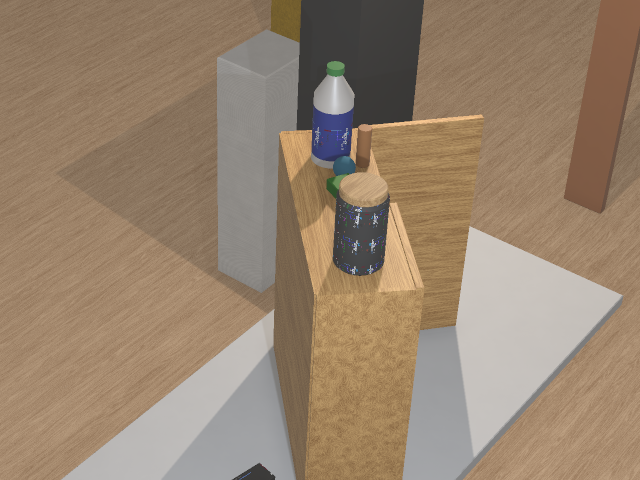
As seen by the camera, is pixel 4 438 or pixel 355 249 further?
pixel 4 438

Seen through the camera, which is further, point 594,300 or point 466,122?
point 594,300

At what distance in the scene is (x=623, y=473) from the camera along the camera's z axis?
365.1cm

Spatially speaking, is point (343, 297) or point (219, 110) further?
point (219, 110)

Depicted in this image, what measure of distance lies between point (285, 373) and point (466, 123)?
583 mm

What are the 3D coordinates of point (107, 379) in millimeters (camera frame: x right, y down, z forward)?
(-621, 408, 3863)

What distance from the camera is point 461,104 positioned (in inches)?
203.98

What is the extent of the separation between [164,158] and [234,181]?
836mm

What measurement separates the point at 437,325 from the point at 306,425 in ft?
2.039

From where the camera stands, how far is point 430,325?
9.089 ft

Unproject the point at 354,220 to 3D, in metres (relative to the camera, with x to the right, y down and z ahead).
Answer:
(0.053, -0.030, 2.014)

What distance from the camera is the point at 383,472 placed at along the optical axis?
2.308 meters

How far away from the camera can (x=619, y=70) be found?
430.4 centimetres

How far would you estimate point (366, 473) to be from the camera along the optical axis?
2.303 meters

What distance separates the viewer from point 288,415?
250.2 cm

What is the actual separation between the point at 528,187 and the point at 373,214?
9.248 feet

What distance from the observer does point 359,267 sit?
206.7 cm
